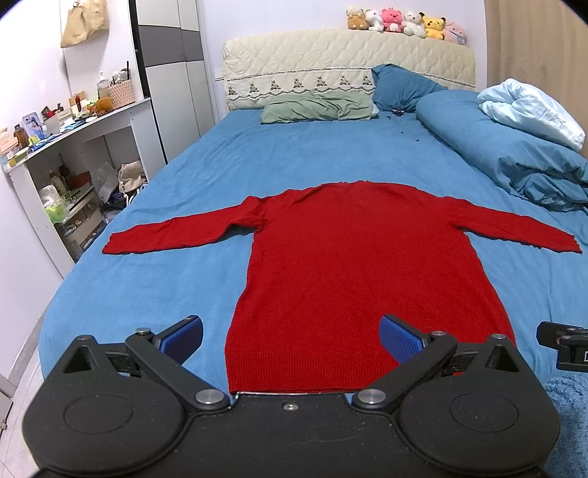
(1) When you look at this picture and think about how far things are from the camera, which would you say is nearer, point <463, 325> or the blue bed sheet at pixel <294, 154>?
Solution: point <463, 325>
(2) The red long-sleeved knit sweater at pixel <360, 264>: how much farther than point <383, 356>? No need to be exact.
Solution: 14 cm
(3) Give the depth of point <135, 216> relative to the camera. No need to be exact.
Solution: 68 cm
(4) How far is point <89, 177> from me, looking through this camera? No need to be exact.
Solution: 107 cm
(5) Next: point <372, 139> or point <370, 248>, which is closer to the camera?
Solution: point <370, 248>
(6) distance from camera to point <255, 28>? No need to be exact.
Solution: 143 cm
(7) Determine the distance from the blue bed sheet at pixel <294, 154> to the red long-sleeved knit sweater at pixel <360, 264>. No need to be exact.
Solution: 62 cm
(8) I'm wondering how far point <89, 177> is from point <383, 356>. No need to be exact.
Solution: 146 cm
